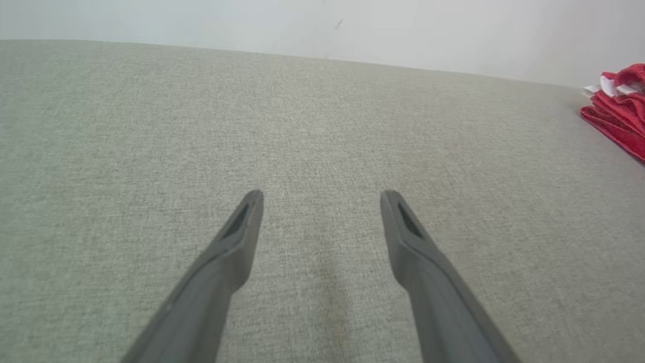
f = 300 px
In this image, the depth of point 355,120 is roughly 23 cm.
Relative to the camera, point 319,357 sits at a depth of 12 cm.
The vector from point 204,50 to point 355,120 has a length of 19 cm.
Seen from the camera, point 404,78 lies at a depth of 33 cm.
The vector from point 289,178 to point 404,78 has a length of 23 cm.
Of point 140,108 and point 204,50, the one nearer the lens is point 140,108.
